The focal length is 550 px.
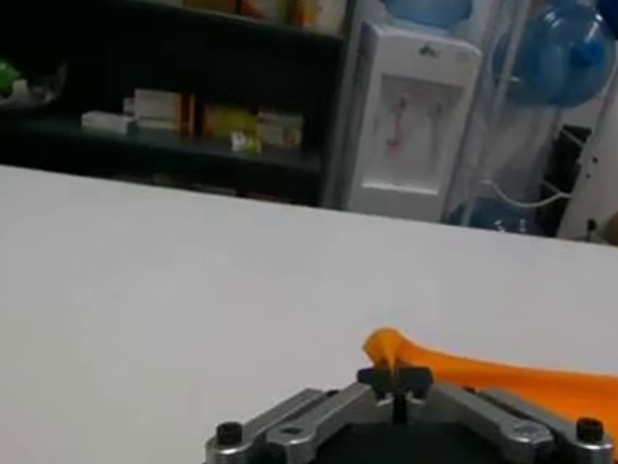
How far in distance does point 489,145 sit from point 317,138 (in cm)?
64.3

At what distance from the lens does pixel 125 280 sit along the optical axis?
1.347ft

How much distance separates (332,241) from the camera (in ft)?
1.672

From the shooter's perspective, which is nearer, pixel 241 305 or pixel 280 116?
pixel 241 305

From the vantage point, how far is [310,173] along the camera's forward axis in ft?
5.484

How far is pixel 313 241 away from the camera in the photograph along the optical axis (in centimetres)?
50.4

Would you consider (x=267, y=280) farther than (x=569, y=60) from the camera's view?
No

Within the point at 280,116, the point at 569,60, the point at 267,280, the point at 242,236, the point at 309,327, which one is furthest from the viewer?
the point at 280,116

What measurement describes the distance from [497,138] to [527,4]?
0.571 meters

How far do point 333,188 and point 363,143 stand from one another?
0.845ft

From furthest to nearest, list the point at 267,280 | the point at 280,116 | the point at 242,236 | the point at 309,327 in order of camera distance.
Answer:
the point at 280,116
the point at 242,236
the point at 267,280
the point at 309,327

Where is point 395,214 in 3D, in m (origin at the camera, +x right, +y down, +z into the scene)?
(0.265, -0.053, 1.647)

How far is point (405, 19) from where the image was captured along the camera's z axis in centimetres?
150.8

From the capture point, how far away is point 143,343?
35.1cm

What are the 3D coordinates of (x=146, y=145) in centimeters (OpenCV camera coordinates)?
(-46.3, -24.9, 162.9)

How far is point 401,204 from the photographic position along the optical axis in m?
1.633

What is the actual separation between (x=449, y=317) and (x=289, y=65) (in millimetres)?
1518

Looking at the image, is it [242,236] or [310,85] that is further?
[310,85]

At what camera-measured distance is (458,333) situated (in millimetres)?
401

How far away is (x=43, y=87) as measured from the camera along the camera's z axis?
172.4 centimetres

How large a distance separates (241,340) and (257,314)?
33mm

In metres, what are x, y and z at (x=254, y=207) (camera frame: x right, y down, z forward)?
(-0.053, -0.024, 0.550)

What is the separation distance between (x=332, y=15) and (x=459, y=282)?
123.4 centimetres
